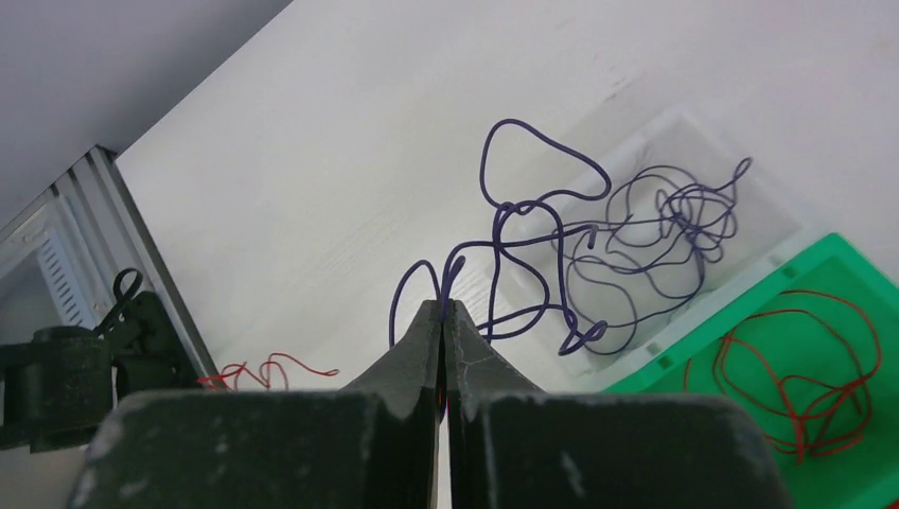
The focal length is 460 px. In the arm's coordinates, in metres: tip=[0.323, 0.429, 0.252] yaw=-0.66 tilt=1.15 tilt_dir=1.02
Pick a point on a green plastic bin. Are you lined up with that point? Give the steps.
Green plastic bin: pixel (847, 479)
Spot straight below the gripper: (518, 345)
Gap right in the image ≈ 0.186 m
Gap up in the image ≈ -0.080 m
Image right, in the arm's axes = (cos(yaw), sin(yaw)) = (cos(-0.66), sin(-0.66)) = (0.790, -0.613)
Image up, in the arm's axes = (-sin(yaw), cos(yaw)) = (0.613, 0.790)
Move = gap right · image right + gap up · image up = 0.186 · (0.790, -0.613) + (-0.080) · (0.613, 0.790) = (0.098, -0.177) m
New position = tip + move = (0.323, 0.429) + (0.098, -0.177) = (0.421, 0.252) m
Distance to move = √(0.098² + (-0.177)²) = 0.202 m
Lined up (within 0.02 m)? 0.202 ≥ 0.02, so no
